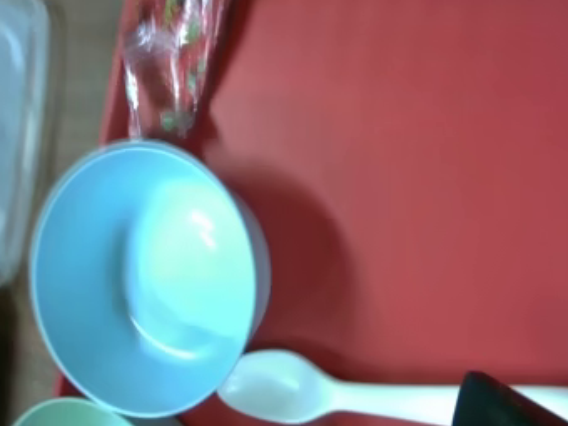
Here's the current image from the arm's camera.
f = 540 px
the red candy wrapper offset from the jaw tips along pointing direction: 21.5 cm
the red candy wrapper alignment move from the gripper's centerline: Left 1.7 cm, then up 4.6 cm
